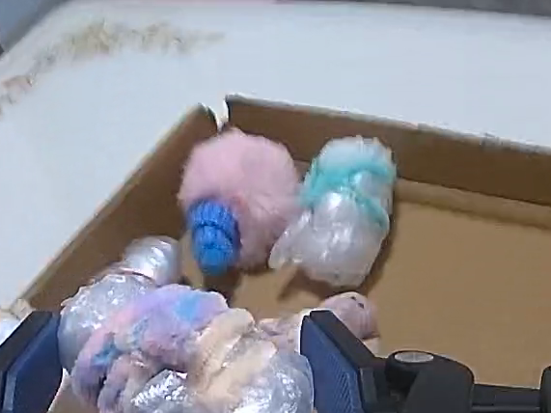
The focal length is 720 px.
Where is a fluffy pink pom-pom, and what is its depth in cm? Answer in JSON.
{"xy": [247, 172], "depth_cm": 34.9}
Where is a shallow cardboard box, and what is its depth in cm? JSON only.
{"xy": [521, 260], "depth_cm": 31.0}
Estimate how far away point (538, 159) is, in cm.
30.2
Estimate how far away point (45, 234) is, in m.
0.438
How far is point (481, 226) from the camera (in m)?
0.334
